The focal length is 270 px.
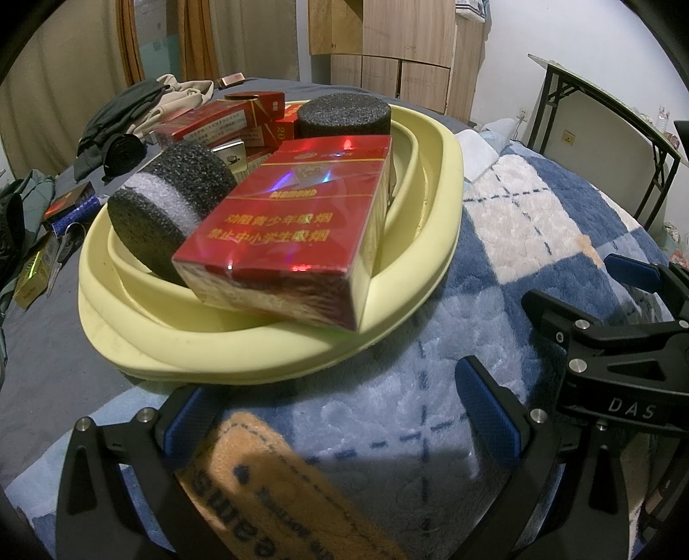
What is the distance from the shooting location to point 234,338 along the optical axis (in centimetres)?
7.0

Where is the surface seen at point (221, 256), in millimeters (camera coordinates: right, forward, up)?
(-30, 62, 7)

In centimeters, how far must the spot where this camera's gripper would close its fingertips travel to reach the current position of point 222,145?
13.8

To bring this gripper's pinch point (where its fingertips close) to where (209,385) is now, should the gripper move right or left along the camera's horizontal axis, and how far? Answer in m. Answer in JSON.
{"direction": "left", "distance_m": 0.045}

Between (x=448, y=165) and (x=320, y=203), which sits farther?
(x=448, y=165)

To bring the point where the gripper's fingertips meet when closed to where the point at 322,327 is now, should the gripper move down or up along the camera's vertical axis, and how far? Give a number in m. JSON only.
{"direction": "up", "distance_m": 0.023}

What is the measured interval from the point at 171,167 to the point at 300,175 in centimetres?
5.2

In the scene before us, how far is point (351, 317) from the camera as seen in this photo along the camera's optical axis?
0.066 meters

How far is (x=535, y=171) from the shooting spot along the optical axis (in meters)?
0.173

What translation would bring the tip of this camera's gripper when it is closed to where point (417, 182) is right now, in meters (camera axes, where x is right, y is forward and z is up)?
(0.044, 0.007, 0.092)

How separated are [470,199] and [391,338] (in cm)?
11.2

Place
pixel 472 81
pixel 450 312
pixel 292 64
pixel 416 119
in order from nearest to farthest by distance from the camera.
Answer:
pixel 450 312 → pixel 416 119 → pixel 472 81 → pixel 292 64

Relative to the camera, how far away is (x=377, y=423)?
0.084 m

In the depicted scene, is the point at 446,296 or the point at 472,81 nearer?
the point at 446,296

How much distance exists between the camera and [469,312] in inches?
4.25

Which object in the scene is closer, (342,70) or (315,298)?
(315,298)

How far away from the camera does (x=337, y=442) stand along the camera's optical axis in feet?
0.262

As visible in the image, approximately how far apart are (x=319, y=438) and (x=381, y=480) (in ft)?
0.087

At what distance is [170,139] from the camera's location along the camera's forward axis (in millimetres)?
112

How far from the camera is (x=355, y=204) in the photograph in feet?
0.231

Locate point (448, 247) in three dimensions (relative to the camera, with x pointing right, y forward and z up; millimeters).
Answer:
(40, 93, 14)

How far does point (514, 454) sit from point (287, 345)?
73 mm

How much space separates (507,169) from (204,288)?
8.96 inches

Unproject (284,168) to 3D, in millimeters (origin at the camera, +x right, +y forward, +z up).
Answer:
(-21, 91, 43)

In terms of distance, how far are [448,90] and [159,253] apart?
5.647 feet

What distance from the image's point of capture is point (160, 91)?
302mm

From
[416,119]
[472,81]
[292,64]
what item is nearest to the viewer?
[416,119]
